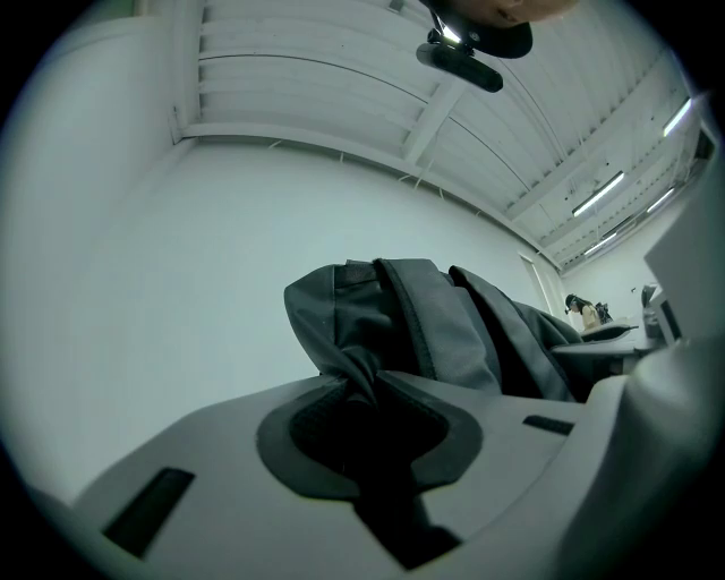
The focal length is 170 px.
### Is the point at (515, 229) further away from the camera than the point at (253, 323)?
yes

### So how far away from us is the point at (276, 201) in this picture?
0.82 meters

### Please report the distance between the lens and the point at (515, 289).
1.42 meters

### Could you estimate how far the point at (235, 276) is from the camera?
0.59 meters

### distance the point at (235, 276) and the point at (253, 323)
0.21 meters

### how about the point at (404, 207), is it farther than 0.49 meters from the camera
yes

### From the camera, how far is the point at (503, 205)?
1.83 meters

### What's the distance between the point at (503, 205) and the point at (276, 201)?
2.72 meters

